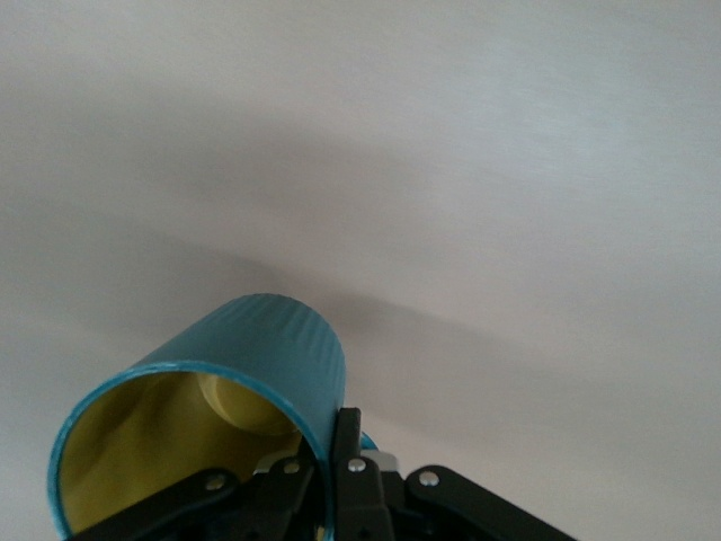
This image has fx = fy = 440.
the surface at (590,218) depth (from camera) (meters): 0.25
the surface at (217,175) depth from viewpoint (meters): 0.25
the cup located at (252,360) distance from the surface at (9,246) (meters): 0.23
